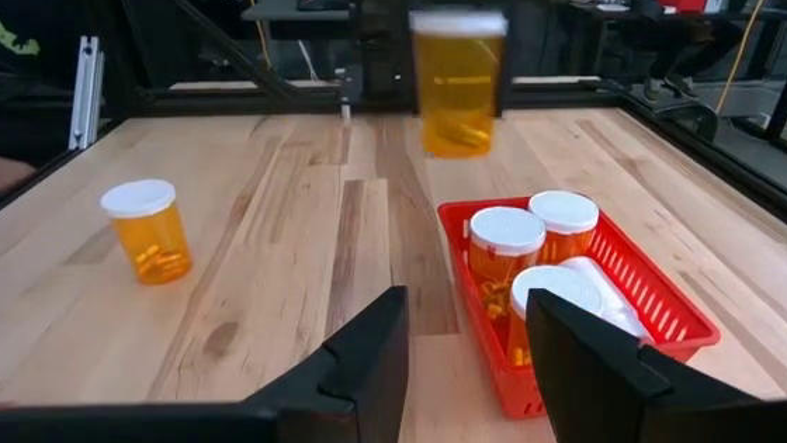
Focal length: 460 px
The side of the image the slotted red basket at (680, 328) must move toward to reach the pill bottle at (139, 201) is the left.
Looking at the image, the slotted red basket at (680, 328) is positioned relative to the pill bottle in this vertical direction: down.
